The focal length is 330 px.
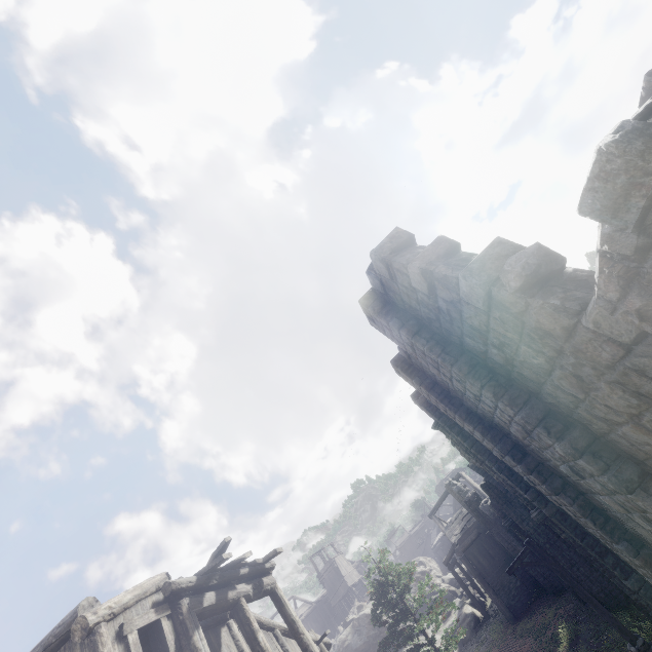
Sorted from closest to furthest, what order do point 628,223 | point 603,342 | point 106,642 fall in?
point 628,223 → point 603,342 → point 106,642

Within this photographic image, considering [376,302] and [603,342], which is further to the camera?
[376,302]

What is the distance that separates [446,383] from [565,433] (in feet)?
14.2

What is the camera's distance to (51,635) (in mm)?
6549

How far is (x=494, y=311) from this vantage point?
4.38m

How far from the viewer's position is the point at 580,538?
11.3 meters

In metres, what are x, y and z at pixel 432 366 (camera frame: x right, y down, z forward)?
(2.39, 0.89, 7.32)

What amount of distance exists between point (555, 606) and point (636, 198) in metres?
27.1

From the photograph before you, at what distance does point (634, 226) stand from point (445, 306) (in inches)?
146

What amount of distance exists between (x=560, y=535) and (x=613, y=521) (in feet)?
20.0

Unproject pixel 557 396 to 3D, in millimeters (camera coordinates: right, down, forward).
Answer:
(3474, 1062, 4927)

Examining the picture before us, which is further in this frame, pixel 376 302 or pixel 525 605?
pixel 525 605

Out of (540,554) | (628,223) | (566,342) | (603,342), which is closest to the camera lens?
(628,223)

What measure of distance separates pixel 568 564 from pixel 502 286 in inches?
756

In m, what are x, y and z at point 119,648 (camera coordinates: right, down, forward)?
(-4.07, 6.37, 6.51)

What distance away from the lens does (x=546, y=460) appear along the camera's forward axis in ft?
26.1

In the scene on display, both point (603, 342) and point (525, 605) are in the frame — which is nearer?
point (603, 342)

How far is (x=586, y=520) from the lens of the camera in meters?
7.79

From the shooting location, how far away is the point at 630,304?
217cm

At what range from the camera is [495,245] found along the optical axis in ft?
13.9

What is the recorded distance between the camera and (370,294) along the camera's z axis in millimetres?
7867

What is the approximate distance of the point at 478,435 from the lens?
9.74 m

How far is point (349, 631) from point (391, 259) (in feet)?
130
